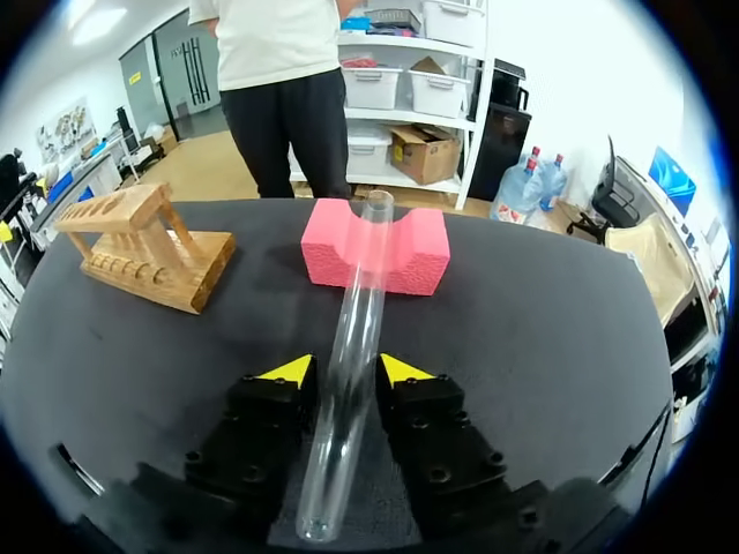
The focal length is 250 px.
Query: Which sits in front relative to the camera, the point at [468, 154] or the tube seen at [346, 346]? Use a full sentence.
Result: The point at [468, 154] and the tube seen at [346, 346] differ in depth, and the closer of them is the tube seen at [346, 346].
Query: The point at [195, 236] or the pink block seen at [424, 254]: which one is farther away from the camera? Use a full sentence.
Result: Comparing the point at [195, 236] with the pink block seen at [424, 254], the object at greater depth is the point at [195, 236].
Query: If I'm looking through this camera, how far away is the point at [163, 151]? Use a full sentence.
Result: The distance from the camera to the point at [163, 151] is 2482 millimeters.
